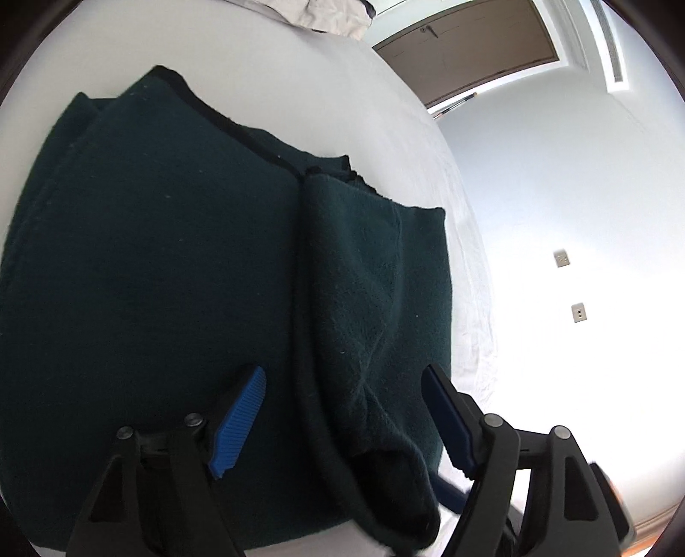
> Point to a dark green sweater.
x=180, y=274
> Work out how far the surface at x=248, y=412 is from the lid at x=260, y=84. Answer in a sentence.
I can't see the lid here.
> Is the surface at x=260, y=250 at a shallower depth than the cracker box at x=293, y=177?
This image doesn't seem to have a cracker box in it.
